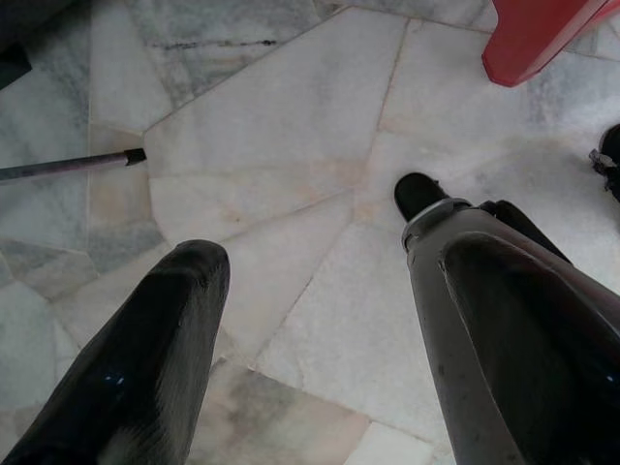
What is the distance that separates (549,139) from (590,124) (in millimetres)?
54

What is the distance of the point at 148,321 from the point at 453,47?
617mm

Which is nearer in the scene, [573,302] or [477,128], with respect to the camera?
[573,302]

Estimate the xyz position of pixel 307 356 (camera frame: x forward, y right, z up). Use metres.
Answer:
(0.670, -0.010, -0.211)

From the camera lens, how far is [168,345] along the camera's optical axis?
0.199ft

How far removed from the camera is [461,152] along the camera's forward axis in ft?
1.91

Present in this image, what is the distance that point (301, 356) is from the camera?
0.67 metres

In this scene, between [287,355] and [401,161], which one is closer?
[401,161]

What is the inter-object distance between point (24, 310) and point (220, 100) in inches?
23.66

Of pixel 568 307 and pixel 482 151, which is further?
pixel 482 151

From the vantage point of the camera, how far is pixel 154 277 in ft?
0.24

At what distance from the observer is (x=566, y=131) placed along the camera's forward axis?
553mm

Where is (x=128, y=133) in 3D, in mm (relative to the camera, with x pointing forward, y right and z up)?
(681, -322, 174)

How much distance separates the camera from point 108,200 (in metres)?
0.71

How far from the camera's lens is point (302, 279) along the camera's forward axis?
65.3cm

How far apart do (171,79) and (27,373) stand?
688 mm

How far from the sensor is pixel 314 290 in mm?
652

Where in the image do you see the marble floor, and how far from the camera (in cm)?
(271, 126), 62.7 cm
